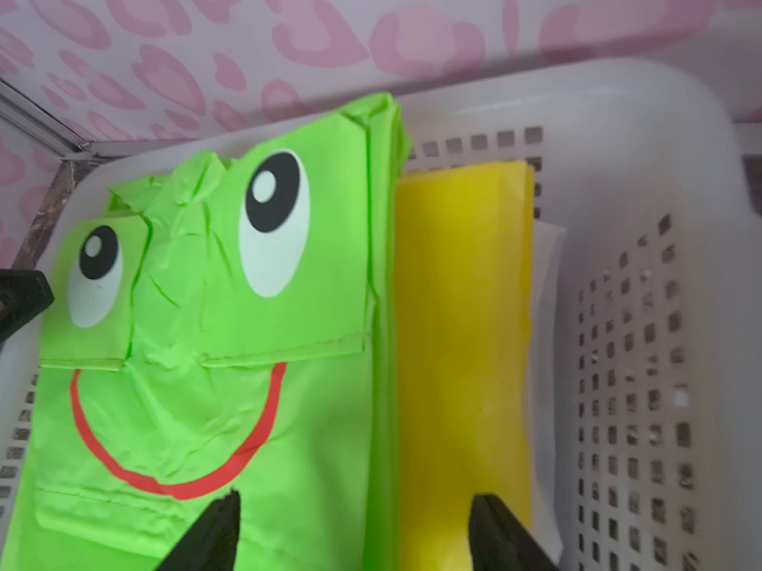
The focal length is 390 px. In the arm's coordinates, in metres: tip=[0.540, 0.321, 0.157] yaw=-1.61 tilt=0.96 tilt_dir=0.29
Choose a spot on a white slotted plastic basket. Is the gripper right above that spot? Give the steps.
White slotted plastic basket: at (685, 502)
Where the gripper would land: (363, 518)
Offset right in the picture ≈ 0.080 m
Offset up in the picture ≈ 0.004 m
Picture right, in the arm's axes = (cos(yaw), sin(yaw)) = (cos(-1.61), sin(-1.61)) = (-0.039, -0.999)
Picture up, in the arm's axes = (-sin(yaw), cos(yaw)) = (0.999, -0.039)
Move = offset right × picture right + offset up × picture up = 0.080 × (-0.039, -0.999) + 0.004 × (0.999, -0.039) = (0.001, -0.080) m
Goal = tip + move = (0.540, 0.321) + (0.001, -0.080) = (0.541, 0.241) m
Distance to move = √(0.001² + (-0.080)²) = 0.080 m
Lined up (within 0.02 m)? 0.080 ≥ 0.02, so no
